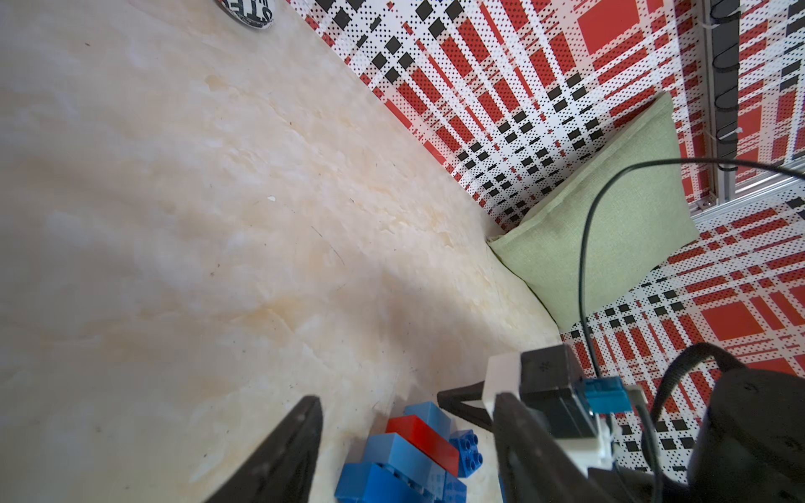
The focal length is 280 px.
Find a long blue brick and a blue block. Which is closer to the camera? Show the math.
Long blue brick: pixel (367, 484), depth ≈ 18.4 cm
Blue block: pixel (426, 411), depth ≈ 25.1 cm
Compare the depths: 18.4 < 25.1
Closer: long blue brick
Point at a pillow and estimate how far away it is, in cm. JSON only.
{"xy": [644, 226], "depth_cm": 58.2}
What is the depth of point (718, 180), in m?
0.63
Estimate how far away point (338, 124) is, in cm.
37.3
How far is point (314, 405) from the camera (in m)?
0.09
